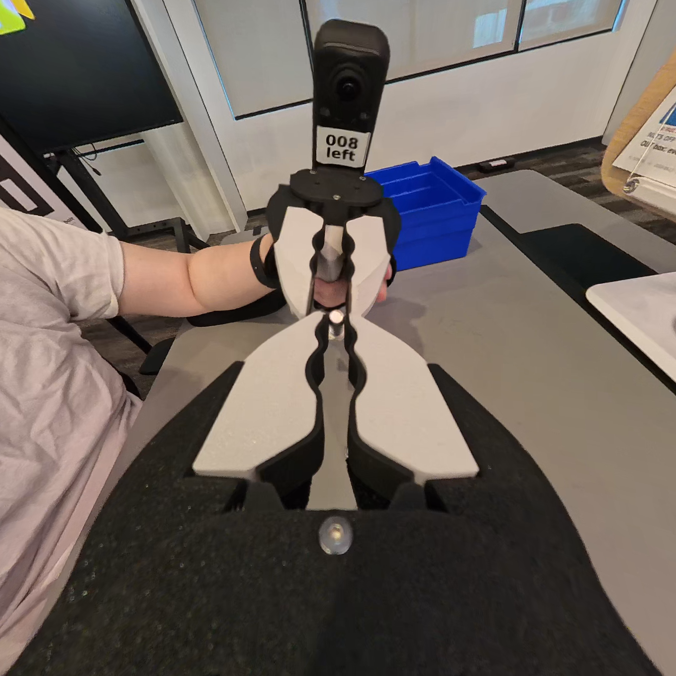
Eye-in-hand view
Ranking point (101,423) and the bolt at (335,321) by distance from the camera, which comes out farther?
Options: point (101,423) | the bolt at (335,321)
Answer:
point (101,423)
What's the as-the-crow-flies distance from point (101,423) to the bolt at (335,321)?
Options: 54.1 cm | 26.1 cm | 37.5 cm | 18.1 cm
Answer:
37.5 cm
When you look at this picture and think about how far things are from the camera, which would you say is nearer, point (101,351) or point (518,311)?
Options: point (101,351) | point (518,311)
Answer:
point (518,311)
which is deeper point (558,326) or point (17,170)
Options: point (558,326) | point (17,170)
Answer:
point (17,170)
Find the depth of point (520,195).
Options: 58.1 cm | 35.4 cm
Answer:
58.1 cm
